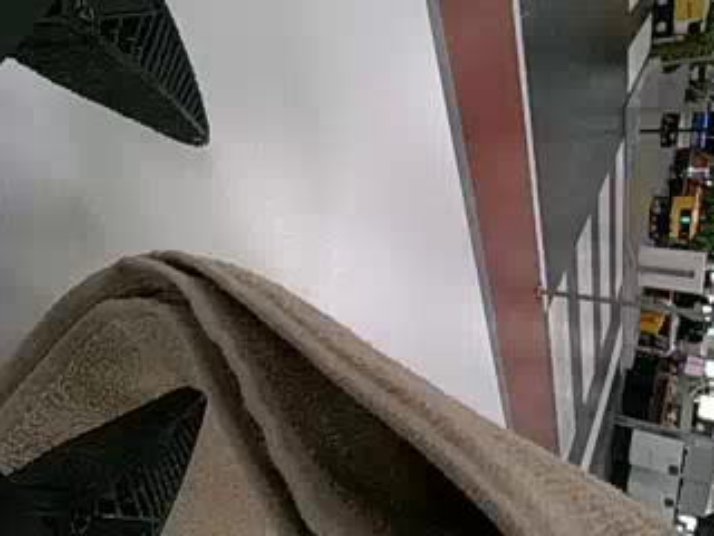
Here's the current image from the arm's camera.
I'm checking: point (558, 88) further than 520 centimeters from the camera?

no

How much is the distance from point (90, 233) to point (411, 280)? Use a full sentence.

As the crow flies, point (90, 233) to point (411, 280) is 25.3 centimeters.

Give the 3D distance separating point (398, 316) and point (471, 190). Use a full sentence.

Going straight from point (398, 316) to point (471, 190) covers 211.2 centimeters.

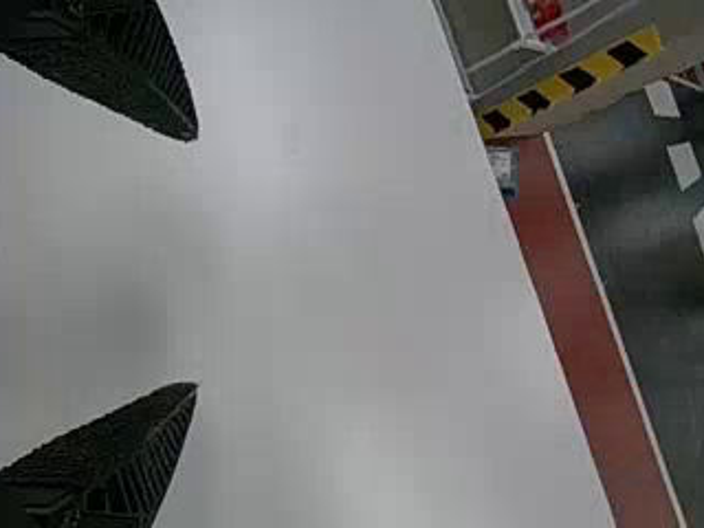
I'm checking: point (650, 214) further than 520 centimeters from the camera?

no

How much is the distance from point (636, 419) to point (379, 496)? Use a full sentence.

As the crow flies, point (636, 419) to point (379, 496) is 304.7 centimeters.

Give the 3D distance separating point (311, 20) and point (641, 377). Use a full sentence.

Going straight from point (311, 20) to point (641, 377) covers 333.0 centimeters.

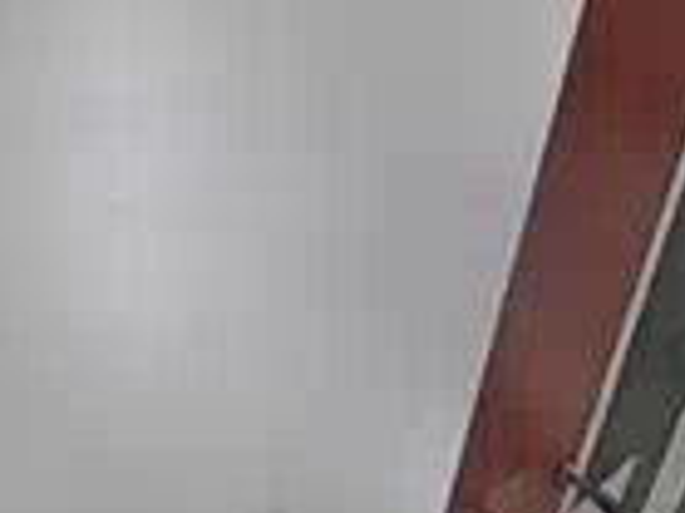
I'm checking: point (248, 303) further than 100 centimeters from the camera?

no

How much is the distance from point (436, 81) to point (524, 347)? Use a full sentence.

As the crow flies, point (436, 81) to point (524, 347) is 261.9 centimeters.

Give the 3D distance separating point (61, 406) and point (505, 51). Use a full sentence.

Going straight from point (61, 406) to point (505, 51) covers 22.9 centimeters.

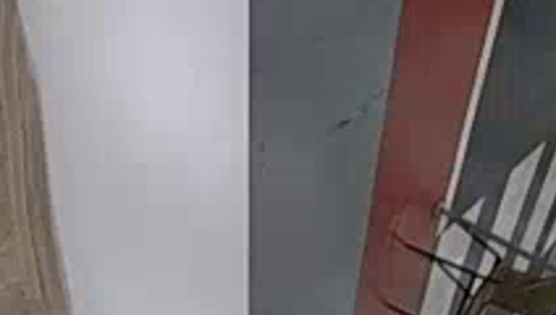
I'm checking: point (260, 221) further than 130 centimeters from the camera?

yes

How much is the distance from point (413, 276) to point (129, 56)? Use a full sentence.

As the crow flies, point (413, 276) to point (129, 56) is 366.1 centimeters.

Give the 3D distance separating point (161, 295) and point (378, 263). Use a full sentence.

Going straight from point (161, 295) to point (378, 263) covers 287.3 centimeters.

